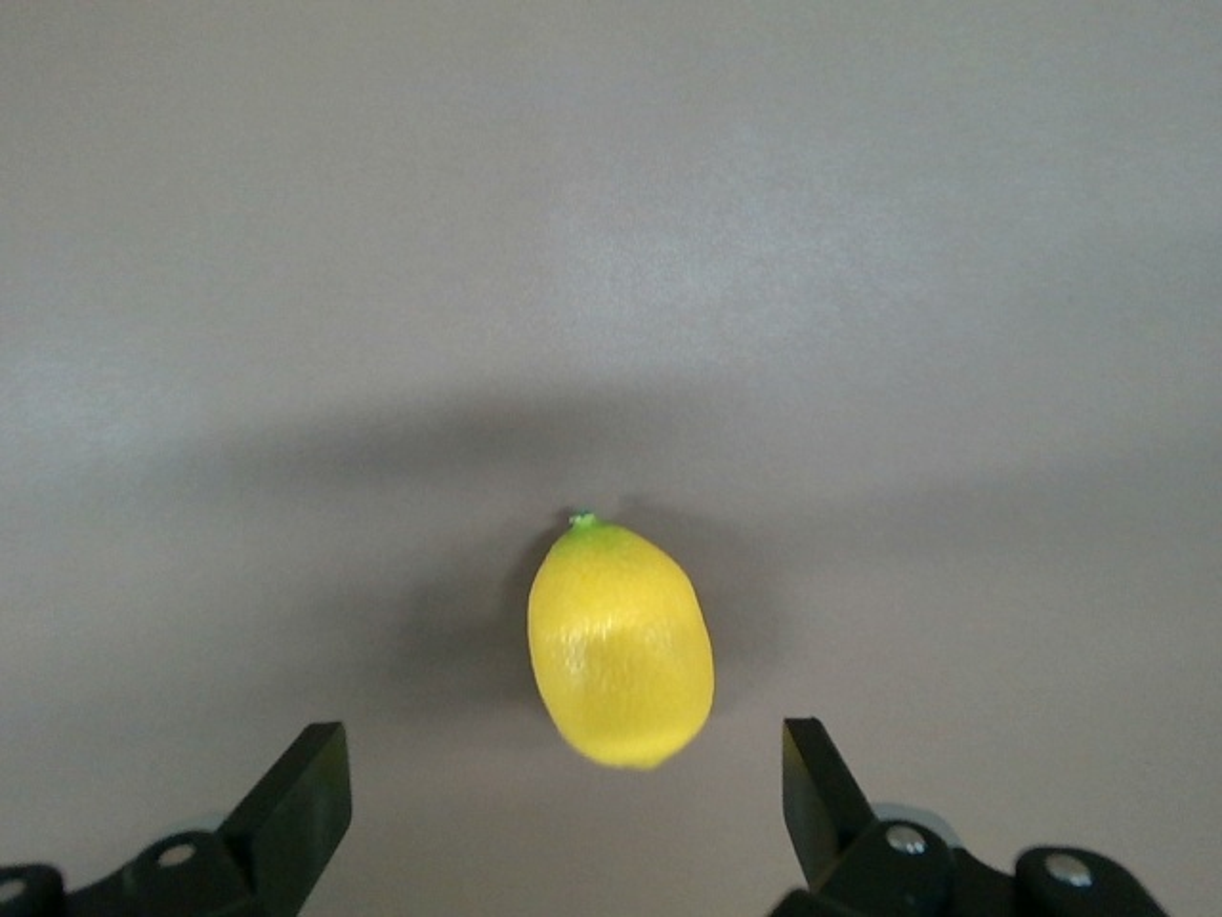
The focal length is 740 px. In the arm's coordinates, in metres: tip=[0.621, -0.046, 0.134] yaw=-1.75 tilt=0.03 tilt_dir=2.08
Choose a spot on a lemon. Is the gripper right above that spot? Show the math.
Lemon: at (621, 650)
Going straight down, the gripper lands at: (584, 619)
Error right in the image ≈ 0.012 m
Error up in the image ≈ -0.009 m
Image right, in the arm's axes = (cos(yaw), sin(yaw)) = (cos(-1.75), sin(-1.75)) = (-0.178, -0.984)
Image up, in the arm's axes = (-sin(yaw), cos(yaw)) = (0.984, -0.178)
Move = error right · image right + error up · image up = 0.012 · (-0.178, -0.984) + (-0.009) · (0.984, -0.178) = (-0.011, -0.010) m
New position = tip + move = (0.621, -0.046) + (-0.011, -0.010) = (0.610, -0.056) m
Distance to move = √((-0.011)² + (-0.010)²) = 0.015 m
Lined up (within 0.02 m)? 0.015 < 0.02, so yes
